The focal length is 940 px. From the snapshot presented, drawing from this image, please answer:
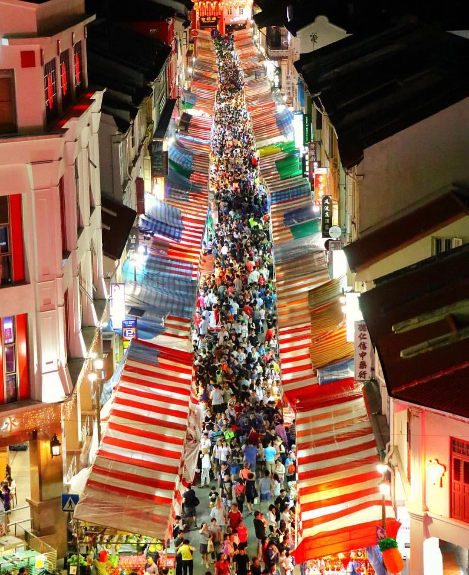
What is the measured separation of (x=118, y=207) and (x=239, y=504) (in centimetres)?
1327

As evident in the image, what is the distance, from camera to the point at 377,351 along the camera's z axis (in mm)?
20984

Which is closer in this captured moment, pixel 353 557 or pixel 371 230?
pixel 353 557

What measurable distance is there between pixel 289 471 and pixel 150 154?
22039 mm

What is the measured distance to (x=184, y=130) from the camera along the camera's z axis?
64688mm

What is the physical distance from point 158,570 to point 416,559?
6653mm

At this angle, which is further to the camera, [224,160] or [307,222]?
[224,160]

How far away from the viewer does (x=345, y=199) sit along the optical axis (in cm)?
3409

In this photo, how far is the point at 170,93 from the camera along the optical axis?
6062 centimetres

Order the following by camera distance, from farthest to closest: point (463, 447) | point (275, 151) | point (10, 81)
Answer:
point (275, 151) → point (10, 81) → point (463, 447)

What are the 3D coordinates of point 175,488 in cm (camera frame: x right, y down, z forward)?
(-152, 521, 2434)

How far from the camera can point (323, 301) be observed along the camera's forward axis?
34250 millimetres

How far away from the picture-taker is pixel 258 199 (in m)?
58.2

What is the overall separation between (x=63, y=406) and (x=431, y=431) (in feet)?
30.4

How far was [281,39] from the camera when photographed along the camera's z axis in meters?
66.7

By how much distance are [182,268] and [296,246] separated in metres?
5.23

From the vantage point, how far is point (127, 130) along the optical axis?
3669cm

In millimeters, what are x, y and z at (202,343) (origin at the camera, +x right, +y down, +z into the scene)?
(-1346, 2312, 39188)

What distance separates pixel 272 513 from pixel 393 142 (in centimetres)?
1143

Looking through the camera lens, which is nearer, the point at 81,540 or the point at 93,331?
the point at 81,540

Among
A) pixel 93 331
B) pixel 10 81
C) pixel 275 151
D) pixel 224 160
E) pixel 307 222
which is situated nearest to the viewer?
pixel 10 81

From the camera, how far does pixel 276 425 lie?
103ft

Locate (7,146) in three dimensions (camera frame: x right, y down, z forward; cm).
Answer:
(-516, -320, 2141)
